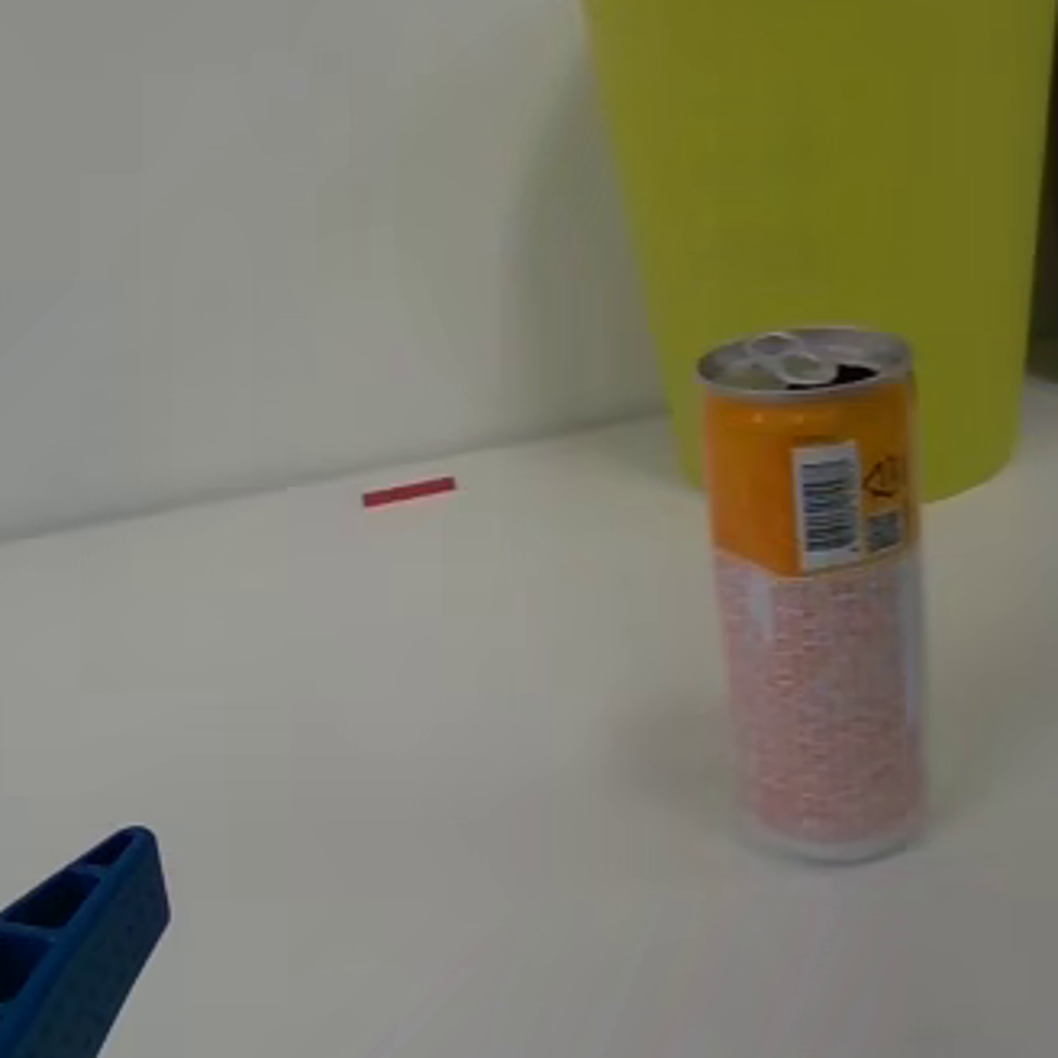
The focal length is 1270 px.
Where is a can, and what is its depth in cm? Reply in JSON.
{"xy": [811, 469], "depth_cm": 28.9}
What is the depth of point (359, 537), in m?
0.58
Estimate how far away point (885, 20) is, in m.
0.44
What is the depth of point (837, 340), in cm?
32.0
